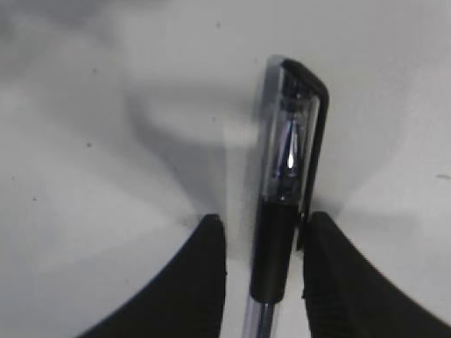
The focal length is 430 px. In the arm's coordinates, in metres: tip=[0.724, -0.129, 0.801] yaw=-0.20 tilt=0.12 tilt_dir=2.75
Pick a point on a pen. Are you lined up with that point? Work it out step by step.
Pen: pixel (281, 232)
Going straight down, the gripper lands at: (261, 225)
Offset right in the picture ≈ 0.006 m
Offset up in the picture ≈ 0.001 m
Picture right, in the arm's axes = (cos(yaw), sin(yaw)) = (cos(-0.20), sin(-0.20)) = (0.980, -0.199)
Picture up, in the arm's axes = (-sin(yaw), cos(yaw)) = (0.199, 0.980)
Move = offset right × picture right + offset up × picture up = 0.006 × (0.980, -0.199) + 0.001 × (0.199, 0.980) = (0.006, 0.000) m
Goal = tip + move = (0.724, -0.129) + (0.006, 0.000) = (0.730, -0.129) m
Length of the move = √(0.006² + 0.000²) = 0.006 m
Lined up (within 0.02 m)? 0.006 < 0.02, so yes
